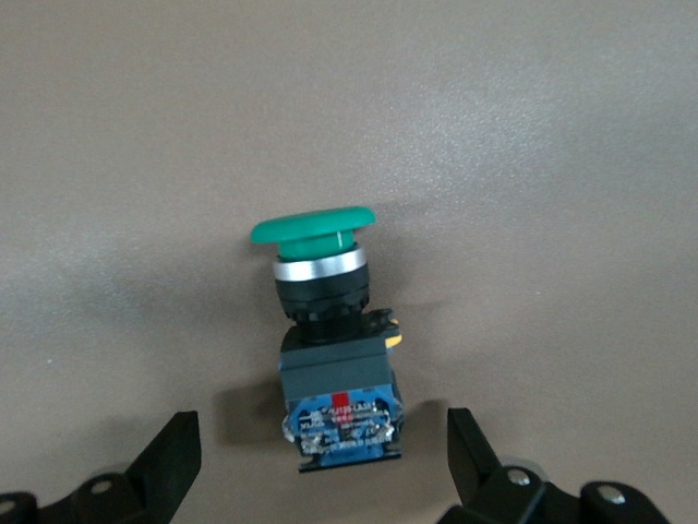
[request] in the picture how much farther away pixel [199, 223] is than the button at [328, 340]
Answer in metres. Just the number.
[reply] 0.020
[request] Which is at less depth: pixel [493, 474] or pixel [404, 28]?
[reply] pixel [493, 474]
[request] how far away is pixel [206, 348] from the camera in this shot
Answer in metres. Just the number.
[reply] 0.154
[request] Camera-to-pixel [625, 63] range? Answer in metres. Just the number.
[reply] 0.145
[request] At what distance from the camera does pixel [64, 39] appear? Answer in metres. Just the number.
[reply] 0.142
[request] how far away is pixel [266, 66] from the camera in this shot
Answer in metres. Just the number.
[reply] 0.144
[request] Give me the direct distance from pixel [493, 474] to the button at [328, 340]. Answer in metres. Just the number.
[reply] 0.057
